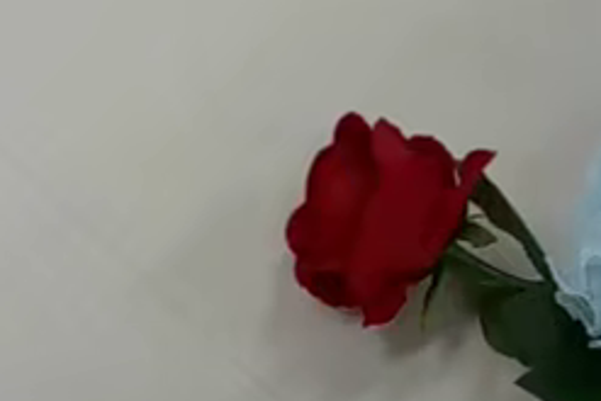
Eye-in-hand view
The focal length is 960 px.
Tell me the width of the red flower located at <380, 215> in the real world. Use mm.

64 mm

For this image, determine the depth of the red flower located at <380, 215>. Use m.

0.368 m

